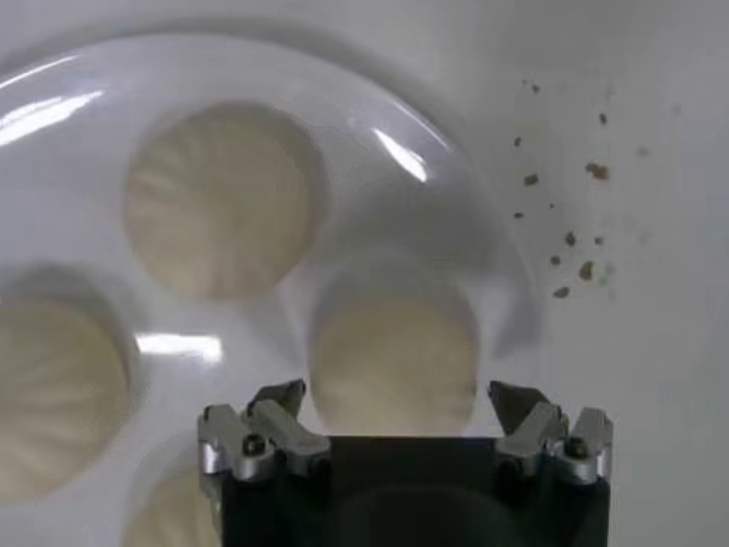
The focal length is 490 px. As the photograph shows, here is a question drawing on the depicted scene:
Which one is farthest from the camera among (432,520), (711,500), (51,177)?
(711,500)

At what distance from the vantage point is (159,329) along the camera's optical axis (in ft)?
0.770

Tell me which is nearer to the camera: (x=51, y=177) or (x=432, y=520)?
(x=432, y=520)

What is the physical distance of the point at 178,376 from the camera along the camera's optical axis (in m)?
0.237

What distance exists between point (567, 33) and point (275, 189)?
18.2 centimetres

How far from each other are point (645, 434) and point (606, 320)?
0.242ft

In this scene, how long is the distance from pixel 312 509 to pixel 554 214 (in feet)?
0.680

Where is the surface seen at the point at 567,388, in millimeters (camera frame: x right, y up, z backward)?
(116, -65, -276)

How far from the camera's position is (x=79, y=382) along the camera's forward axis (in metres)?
0.200

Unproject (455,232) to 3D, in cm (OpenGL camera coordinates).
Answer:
(4.5, 2.0, -24.6)

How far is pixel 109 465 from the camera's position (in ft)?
0.762

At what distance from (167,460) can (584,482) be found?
0.615ft

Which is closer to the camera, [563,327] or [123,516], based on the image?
[123,516]

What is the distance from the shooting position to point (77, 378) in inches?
7.88

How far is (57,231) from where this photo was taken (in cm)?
22.2

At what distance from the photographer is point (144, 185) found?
227 mm

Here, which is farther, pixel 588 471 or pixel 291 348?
pixel 291 348

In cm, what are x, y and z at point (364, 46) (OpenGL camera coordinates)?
(0.0, 11.5, -25.1)

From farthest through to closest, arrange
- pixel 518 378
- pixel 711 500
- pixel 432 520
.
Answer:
pixel 711 500
pixel 518 378
pixel 432 520

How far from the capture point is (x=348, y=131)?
9.19 inches

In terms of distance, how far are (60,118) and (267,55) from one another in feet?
0.306

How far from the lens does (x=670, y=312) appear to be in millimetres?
284

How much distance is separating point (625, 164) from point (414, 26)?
0.141 meters
